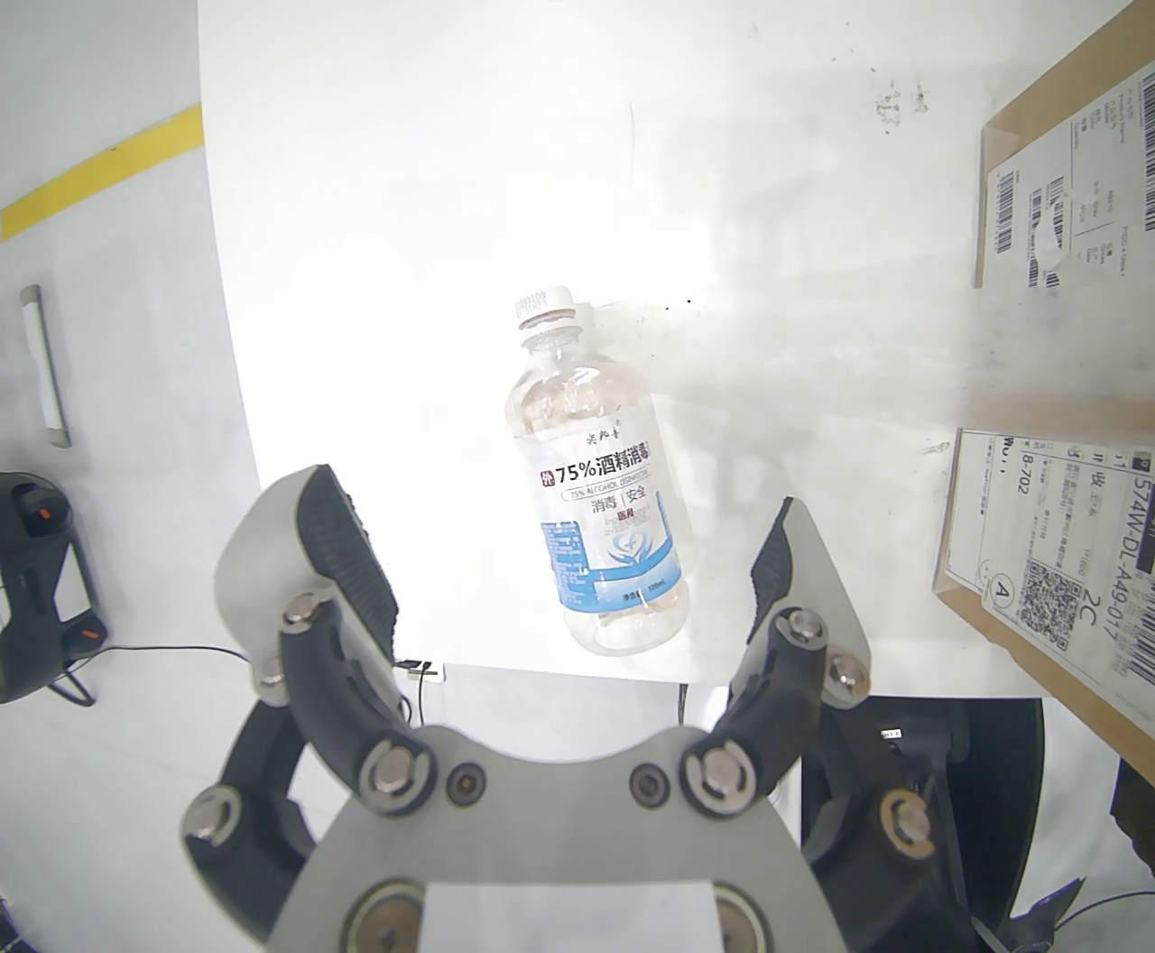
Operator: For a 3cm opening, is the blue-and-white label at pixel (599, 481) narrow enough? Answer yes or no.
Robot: no
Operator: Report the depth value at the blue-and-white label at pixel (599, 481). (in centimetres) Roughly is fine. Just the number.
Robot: 19
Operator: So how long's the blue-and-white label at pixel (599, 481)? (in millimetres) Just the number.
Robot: 90
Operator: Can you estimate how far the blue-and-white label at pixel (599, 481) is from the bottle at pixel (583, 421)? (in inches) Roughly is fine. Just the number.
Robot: 1
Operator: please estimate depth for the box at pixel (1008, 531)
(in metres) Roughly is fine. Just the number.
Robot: 0.17
